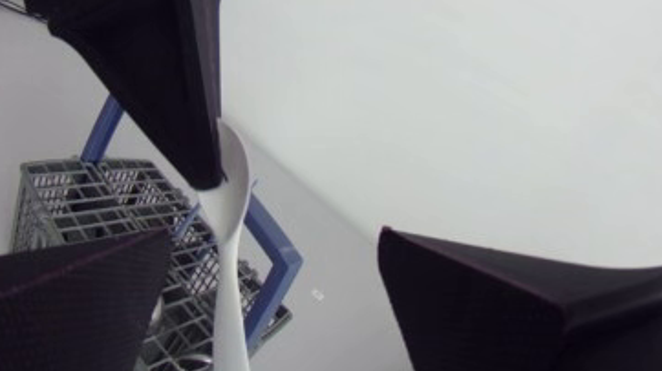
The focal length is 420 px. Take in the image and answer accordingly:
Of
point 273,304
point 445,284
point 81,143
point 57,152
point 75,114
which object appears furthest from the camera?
point 75,114

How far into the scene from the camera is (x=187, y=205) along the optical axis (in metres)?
0.374

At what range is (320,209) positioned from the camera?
2.758 feet

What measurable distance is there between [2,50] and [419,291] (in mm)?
847

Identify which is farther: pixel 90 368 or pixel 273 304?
pixel 273 304

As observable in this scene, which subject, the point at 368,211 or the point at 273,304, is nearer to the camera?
the point at 273,304

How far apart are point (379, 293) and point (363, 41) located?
0.488 meters

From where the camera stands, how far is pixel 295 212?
0.768 m

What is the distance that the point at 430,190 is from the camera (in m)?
0.792

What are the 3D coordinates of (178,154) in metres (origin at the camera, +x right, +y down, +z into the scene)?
(-0.053, -0.010, 0.138)

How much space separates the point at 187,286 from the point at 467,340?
261 mm

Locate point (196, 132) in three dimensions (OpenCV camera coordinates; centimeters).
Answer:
(-4.5, -1.8, 13.5)

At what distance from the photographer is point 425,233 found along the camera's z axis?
31.69 inches

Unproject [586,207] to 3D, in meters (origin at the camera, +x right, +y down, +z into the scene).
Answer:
(0.475, 0.055, 0.670)

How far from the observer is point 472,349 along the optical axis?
0.229 ft

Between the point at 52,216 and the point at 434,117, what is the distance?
2.201ft

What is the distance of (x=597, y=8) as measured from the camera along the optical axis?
60.8 centimetres

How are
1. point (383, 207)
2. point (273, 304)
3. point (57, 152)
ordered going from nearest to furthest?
point (273, 304)
point (57, 152)
point (383, 207)

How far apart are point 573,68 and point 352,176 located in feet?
1.605

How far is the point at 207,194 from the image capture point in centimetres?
15.5

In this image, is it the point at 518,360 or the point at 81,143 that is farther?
the point at 81,143

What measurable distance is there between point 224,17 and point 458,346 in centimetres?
101.2

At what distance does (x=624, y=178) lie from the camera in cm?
63.2
